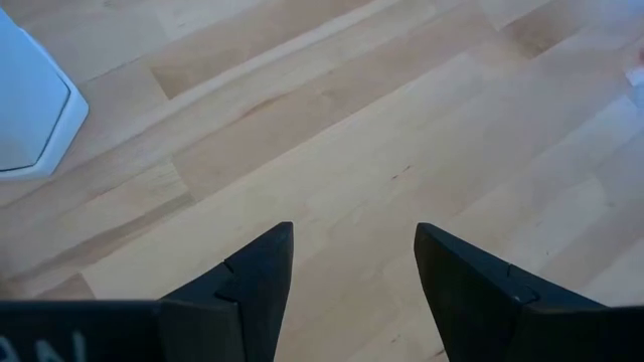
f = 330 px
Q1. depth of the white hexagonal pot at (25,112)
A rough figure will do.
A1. 0.22 m.

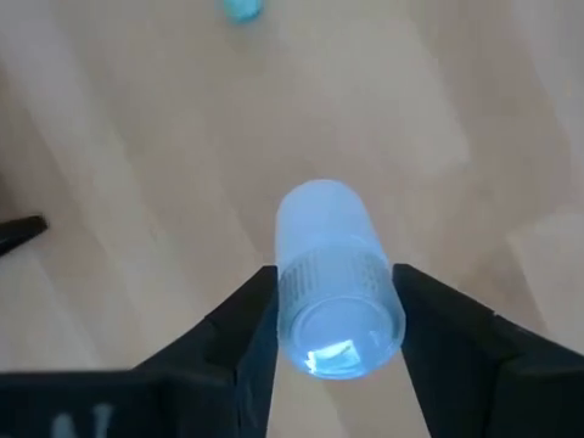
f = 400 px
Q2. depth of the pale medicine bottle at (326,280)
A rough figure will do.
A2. 0.09 m.

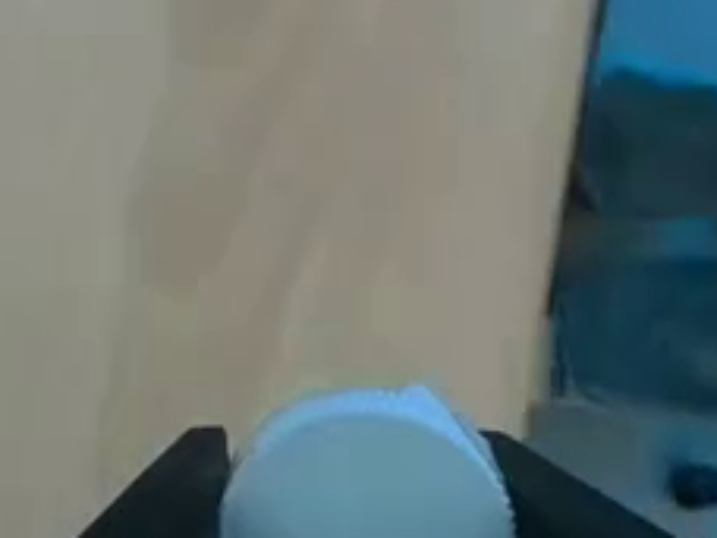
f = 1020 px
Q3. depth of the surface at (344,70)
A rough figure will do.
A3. 0.23 m.

